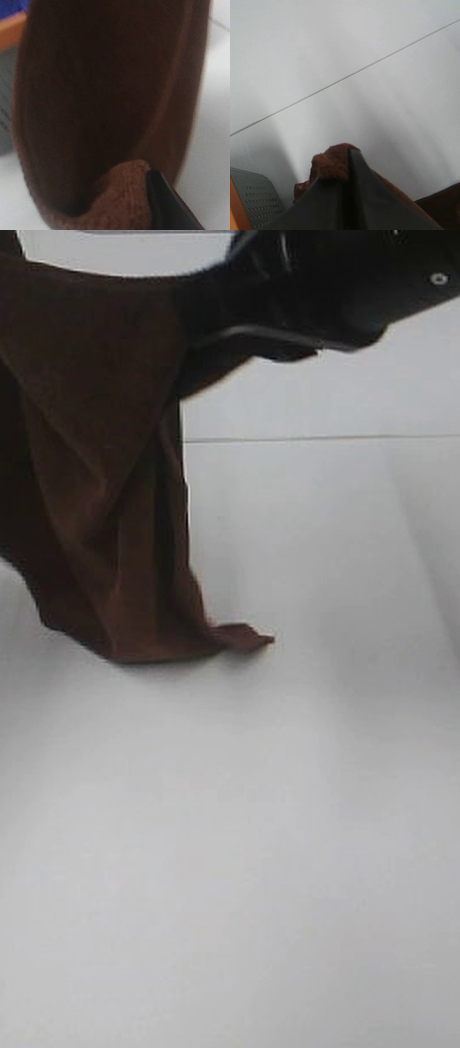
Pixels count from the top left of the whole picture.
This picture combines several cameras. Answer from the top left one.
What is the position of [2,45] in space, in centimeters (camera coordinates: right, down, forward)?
(-8.2, -5.0, 30.2)

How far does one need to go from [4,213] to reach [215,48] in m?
0.29

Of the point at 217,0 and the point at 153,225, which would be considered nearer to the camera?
the point at 153,225

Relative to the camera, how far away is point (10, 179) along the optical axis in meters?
0.40

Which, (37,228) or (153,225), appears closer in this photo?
(153,225)

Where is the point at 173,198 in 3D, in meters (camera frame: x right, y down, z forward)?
(0.014, 0.021, 0.098)

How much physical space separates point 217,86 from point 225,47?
0.06 metres

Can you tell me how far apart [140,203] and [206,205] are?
261 mm

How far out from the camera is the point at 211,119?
0.40m

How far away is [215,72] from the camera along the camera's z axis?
442 millimetres

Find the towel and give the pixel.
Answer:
(108, 82)

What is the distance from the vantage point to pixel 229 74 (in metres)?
0.43

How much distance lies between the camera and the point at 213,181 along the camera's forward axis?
0.35 m

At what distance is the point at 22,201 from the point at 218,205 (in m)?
0.18

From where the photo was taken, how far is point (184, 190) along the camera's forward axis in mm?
358

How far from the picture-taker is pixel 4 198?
0.39 m

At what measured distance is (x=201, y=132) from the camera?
39.4 centimetres
